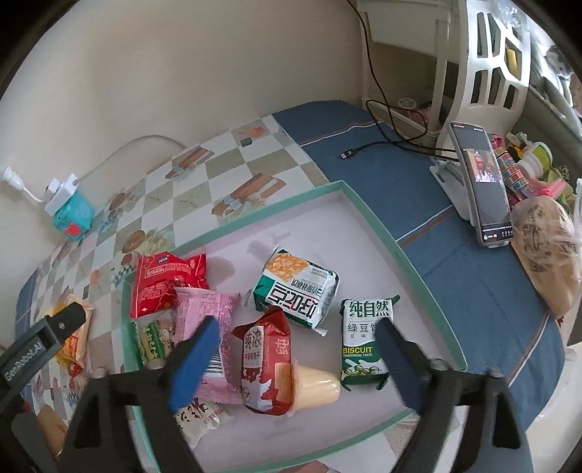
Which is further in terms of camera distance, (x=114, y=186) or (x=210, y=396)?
(x=114, y=186)

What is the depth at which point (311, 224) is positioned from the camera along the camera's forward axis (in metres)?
0.25

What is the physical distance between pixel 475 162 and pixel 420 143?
147 millimetres

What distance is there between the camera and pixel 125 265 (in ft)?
0.88

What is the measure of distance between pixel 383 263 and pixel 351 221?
62 mm

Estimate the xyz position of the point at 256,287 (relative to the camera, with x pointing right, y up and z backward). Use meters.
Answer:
(-0.033, -0.026, -0.187)

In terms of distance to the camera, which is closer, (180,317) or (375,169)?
(180,317)

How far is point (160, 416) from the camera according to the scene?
4.3 centimetres

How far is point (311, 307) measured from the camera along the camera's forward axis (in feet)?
0.57

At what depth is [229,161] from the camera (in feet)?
1.13

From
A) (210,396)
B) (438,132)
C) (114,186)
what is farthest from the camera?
(114,186)

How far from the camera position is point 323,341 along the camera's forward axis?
0.18 m

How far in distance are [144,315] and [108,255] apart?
20.2 centimetres

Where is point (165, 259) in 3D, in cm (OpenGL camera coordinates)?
(-13.3, -0.3, -20.3)

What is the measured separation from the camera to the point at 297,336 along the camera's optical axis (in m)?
0.19

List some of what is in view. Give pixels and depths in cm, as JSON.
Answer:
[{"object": "red packet", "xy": [166, 282], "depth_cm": 19.4}, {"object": "pink packet", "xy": [206, 302], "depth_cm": 18.0}, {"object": "teal-rimmed tray", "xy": [378, 226], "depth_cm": 20.9}, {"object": "green biscuit packet", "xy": [364, 342], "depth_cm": 15.6}]

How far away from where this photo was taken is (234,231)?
24.2 cm

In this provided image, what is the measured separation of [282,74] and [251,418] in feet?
1.87
